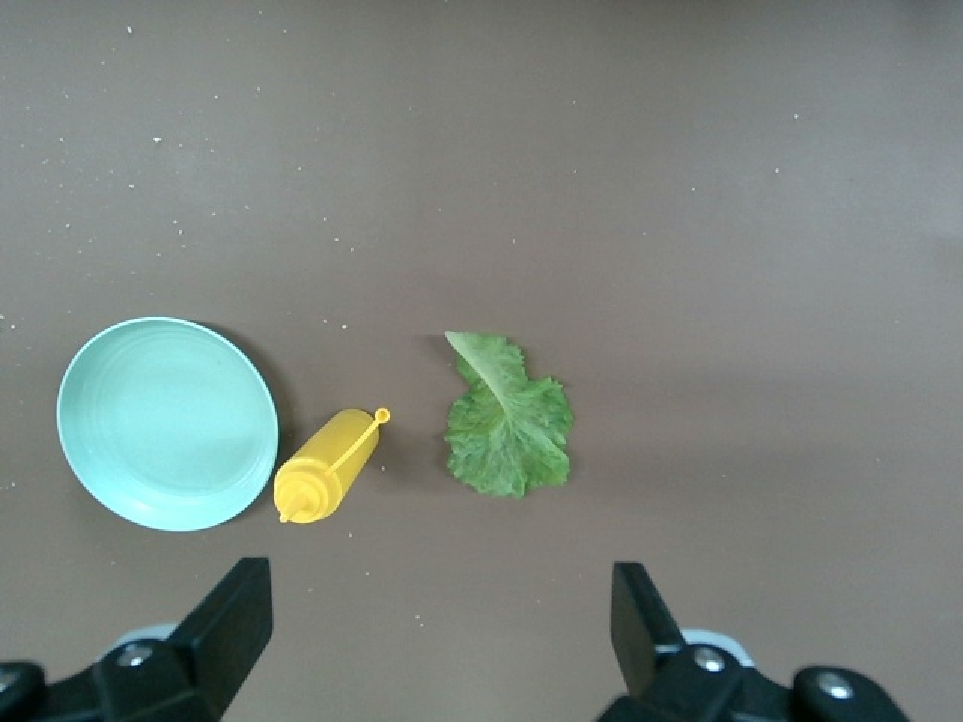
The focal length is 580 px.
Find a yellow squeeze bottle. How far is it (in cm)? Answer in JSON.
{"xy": [312, 482], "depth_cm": 38.9}
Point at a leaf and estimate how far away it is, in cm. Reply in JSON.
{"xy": [509, 427], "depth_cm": 52.2}
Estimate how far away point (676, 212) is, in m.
0.502
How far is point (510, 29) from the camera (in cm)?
47.7
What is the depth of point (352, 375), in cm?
53.0
